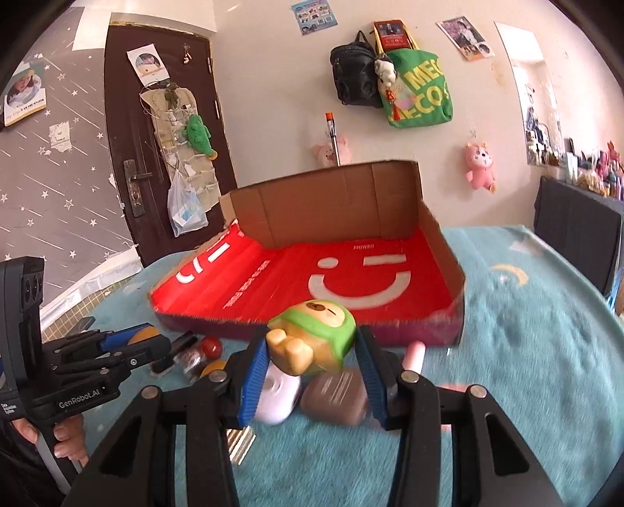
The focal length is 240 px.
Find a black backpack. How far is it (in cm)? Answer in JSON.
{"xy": [354, 85], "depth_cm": 79.4}
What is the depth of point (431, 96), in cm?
71.4
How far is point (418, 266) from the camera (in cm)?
30.0
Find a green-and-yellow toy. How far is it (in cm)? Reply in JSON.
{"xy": [311, 337], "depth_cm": 10.3}
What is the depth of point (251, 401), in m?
0.074
